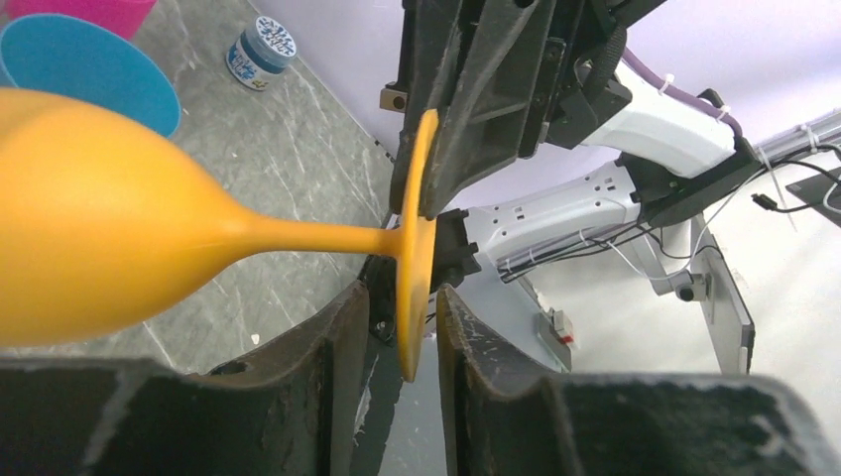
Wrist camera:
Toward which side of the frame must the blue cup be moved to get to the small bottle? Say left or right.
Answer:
right
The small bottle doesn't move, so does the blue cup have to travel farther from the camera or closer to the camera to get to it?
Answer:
farther
